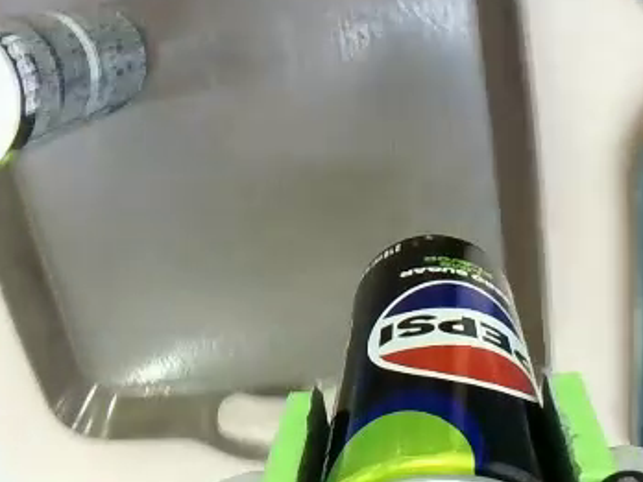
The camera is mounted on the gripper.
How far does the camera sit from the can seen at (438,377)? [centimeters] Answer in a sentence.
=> From the lens, the can seen at (438,377) is about 12.9 cm away.
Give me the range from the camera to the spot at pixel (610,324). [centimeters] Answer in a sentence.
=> The distance from the camera to the spot at pixel (610,324) is 33.6 cm.
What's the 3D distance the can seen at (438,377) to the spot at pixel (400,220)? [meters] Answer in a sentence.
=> The segment joining the can seen at (438,377) and the spot at pixel (400,220) has a length of 0.201 m.
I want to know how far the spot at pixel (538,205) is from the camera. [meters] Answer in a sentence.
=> The spot at pixel (538,205) is at a depth of 0.306 m.
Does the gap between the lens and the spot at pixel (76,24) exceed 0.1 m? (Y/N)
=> Y.
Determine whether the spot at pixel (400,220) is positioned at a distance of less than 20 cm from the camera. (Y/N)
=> N.
